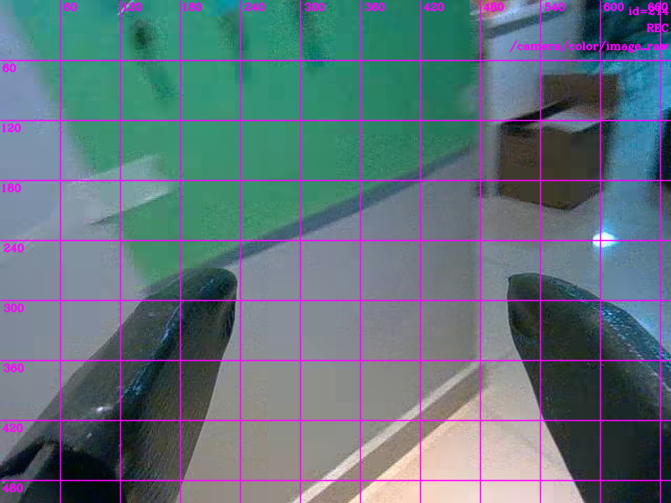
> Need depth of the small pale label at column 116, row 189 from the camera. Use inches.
around 16 inches
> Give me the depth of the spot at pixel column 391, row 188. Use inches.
around 25 inches
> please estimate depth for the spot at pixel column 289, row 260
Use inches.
around 22 inches
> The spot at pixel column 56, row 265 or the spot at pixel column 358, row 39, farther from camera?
the spot at pixel column 358, row 39
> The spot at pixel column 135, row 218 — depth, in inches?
around 17 inches
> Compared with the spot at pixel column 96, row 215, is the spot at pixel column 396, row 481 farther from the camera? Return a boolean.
true
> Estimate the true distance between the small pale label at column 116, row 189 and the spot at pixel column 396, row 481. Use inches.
around 30 inches
